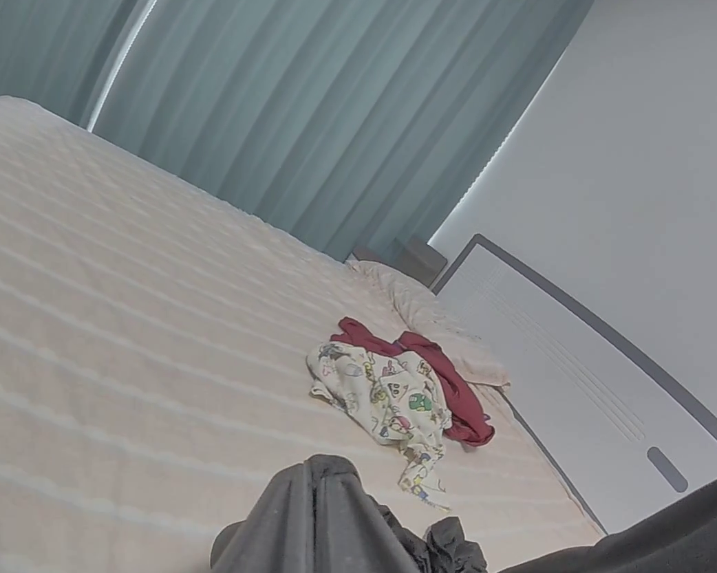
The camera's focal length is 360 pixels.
Which of the spot at x=520, y=310 and the spot at x=172, y=406 is the camera farther from?
[a] the spot at x=172, y=406 [b] the spot at x=520, y=310

[b] the spot at x=520, y=310

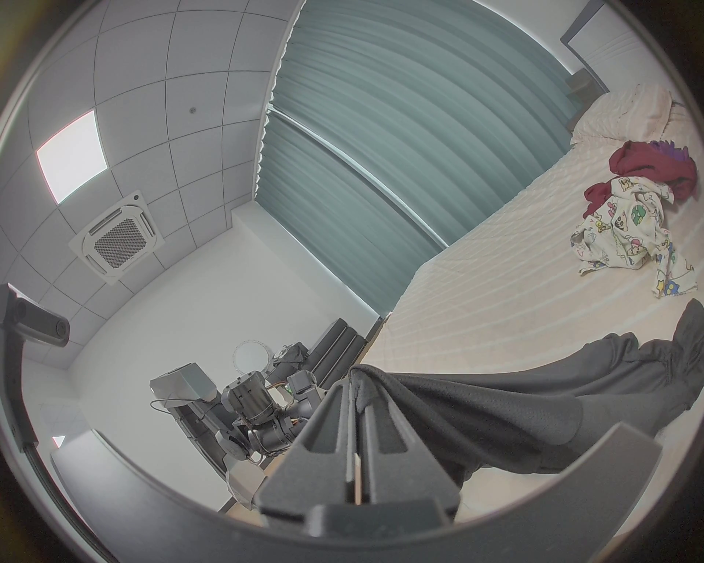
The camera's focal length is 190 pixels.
Which of the spot at x=504, y=323 and the spot at x=299, y=348 is the camera farther from?
[a] the spot at x=299, y=348 [b] the spot at x=504, y=323

[a] the spot at x=299, y=348

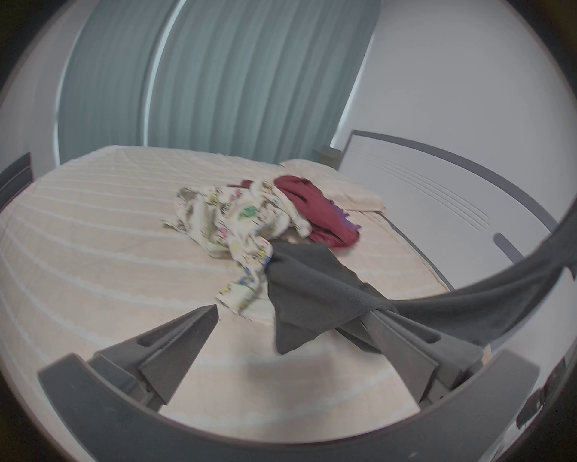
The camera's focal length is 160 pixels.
Which of the spot at x=276, y=365 and the spot at x=383, y=268 is the camera farther from?
[a] the spot at x=383, y=268 [b] the spot at x=276, y=365

[a] the spot at x=383, y=268

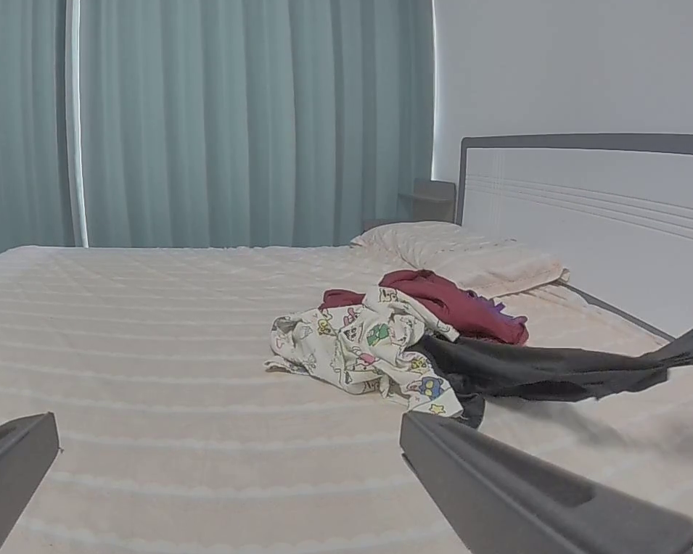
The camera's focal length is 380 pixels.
Which of the spot at x=199, y=207 and the spot at x=519, y=378 is the camera farther from?
[a] the spot at x=519, y=378 [b] the spot at x=199, y=207

[b] the spot at x=199, y=207

